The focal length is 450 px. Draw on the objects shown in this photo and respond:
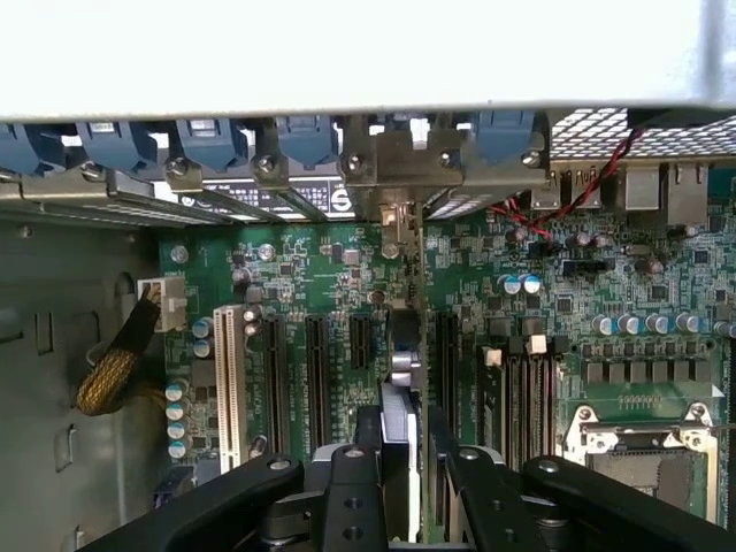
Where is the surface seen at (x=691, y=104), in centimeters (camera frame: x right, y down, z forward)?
(4.6, -2.5, 6.4)

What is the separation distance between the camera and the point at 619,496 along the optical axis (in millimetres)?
88

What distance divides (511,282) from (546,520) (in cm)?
12.9

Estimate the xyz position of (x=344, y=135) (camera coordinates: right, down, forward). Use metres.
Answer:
(-0.005, -0.033, 0.102)

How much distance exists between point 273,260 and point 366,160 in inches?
4.76

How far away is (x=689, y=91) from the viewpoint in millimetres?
63

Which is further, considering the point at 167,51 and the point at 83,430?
the point at 83,430

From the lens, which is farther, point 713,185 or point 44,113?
point 713,185

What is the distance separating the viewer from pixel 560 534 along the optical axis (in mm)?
92

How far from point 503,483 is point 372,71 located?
0.079 metres

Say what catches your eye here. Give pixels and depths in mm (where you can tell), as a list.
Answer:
- blue slot clips (305,139): 92 mm
- gpu (404,363)

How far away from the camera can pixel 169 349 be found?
217 millimetres

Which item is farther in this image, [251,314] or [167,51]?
[251,314]

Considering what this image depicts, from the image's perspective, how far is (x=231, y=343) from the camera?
205 mm

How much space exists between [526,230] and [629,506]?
0.146m

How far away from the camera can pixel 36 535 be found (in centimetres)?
14.5

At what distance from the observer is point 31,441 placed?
0.471 feet

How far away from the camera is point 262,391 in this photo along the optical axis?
0.218 metres
